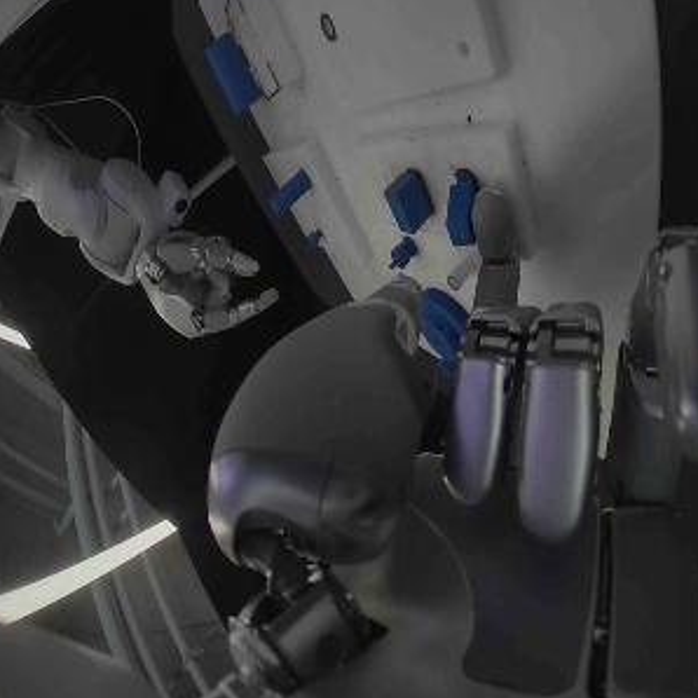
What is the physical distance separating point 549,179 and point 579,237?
0.020m

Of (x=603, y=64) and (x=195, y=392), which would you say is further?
(x=195, y=392)

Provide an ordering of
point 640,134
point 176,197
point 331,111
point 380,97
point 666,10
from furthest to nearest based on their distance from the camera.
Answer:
point 176,197
point 331,111
point 380,97
point 640,134
point 666,10

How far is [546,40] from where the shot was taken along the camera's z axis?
0.055 metres

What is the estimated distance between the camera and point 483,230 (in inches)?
3.97

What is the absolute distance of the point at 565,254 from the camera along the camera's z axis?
0.310 ft

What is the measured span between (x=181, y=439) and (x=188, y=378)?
0.242 meters

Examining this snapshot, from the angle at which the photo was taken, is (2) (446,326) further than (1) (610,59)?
Yes

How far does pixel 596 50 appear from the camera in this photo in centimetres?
4.5

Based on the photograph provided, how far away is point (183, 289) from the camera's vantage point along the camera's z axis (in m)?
0.383

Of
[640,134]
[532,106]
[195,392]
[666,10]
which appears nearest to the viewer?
[666,10]

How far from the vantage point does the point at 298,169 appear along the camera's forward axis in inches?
10.18

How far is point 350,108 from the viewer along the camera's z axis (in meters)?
0.148

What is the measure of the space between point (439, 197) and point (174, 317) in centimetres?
37.3

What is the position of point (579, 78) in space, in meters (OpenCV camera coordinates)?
(0.058, -0.056, 0.054)

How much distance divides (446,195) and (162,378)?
4.012 ft

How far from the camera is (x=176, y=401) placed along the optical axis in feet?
3.790

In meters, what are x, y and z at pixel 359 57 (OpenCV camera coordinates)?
(-0.001, -0.103, 0.118)

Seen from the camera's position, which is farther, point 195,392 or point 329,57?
point 195,392

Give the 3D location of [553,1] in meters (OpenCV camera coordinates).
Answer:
(0.047, -0.069, 0.046)

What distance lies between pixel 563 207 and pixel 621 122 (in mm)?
34

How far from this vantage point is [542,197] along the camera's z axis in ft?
0.294

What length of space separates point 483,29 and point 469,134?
0.033 metres
